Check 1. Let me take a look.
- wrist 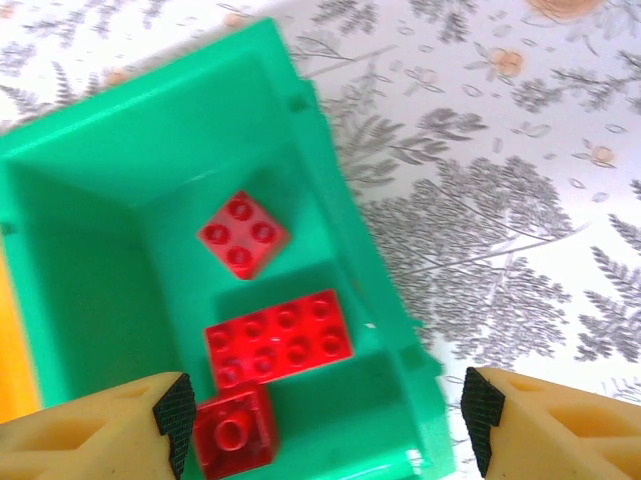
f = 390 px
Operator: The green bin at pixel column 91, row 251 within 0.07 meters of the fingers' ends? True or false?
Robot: false
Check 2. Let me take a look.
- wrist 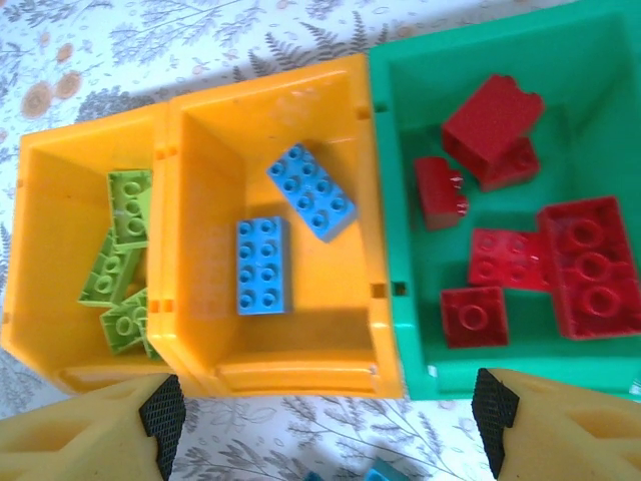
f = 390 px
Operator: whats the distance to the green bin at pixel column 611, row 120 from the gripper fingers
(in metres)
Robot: roughly 0.193 meters
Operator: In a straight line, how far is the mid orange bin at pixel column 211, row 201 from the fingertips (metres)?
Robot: I estimate 0.180 meters.
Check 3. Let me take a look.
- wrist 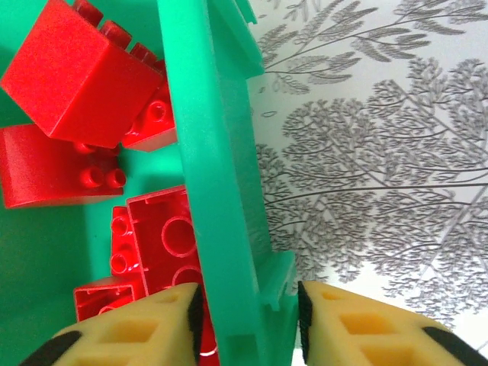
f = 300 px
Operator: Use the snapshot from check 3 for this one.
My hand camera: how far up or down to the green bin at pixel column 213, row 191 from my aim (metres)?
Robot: 0.042 meters up in the wrist view.
